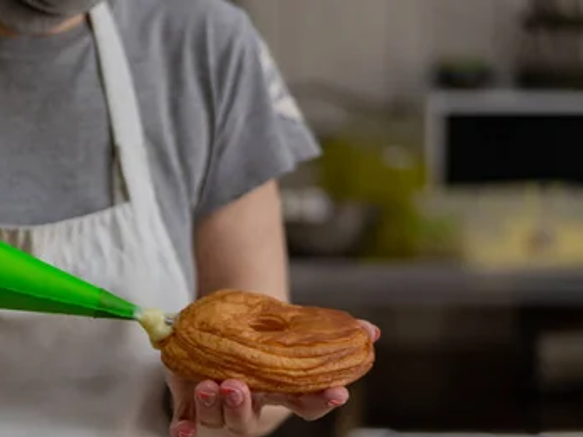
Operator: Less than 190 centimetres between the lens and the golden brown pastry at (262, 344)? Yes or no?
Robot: Yes.
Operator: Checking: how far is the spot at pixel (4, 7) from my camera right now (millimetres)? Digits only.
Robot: 1549
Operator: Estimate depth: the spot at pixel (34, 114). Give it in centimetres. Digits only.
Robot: 160.2
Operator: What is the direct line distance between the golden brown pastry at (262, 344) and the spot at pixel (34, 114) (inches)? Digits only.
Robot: 11.6
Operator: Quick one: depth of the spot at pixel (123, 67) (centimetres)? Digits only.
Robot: 162.0
